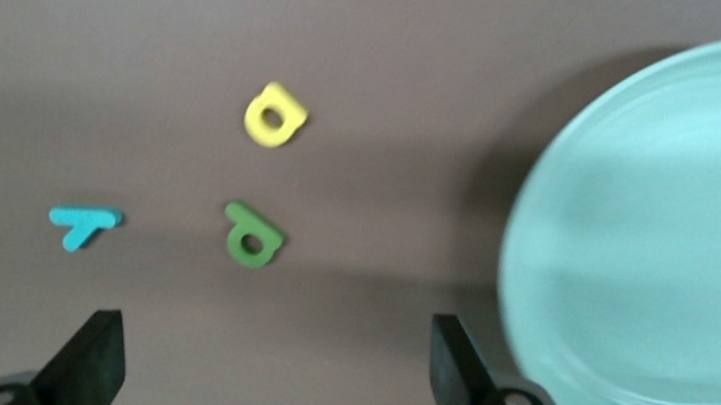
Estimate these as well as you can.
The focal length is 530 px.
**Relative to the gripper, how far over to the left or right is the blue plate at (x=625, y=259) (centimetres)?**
15.5 cm to the right.

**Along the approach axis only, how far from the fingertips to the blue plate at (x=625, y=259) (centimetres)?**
Approximately 7.6 cm.

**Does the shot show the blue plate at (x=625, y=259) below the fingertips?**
No.

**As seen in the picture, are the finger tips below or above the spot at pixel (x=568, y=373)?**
Above.

